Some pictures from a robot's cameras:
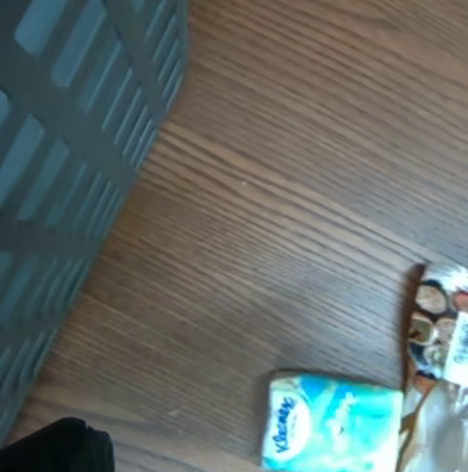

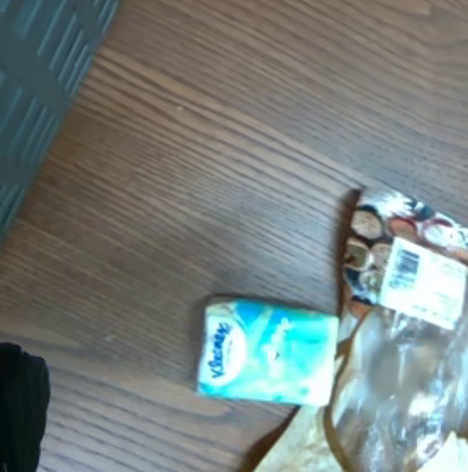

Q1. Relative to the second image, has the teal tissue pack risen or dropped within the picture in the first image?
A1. dropped

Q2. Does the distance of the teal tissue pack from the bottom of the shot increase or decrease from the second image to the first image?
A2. decrease

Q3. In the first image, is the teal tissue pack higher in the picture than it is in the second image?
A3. no

